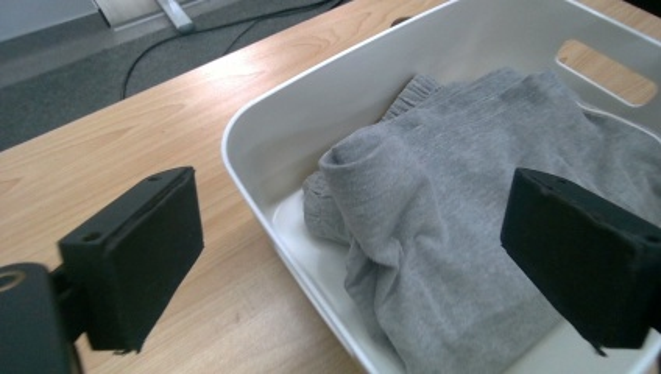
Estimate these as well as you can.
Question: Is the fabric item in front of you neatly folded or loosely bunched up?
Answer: It is loosely bunched up.

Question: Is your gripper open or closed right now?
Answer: It is open.

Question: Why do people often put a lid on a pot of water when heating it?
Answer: A lid keeps the heat in, so the water boils sooner.

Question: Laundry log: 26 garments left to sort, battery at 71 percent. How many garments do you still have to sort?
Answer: There are 26 garments left to sort.

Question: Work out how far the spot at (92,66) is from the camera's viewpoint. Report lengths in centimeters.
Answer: ~129.2 cm

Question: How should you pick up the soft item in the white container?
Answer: Pinch a raised fold and lift slowly.

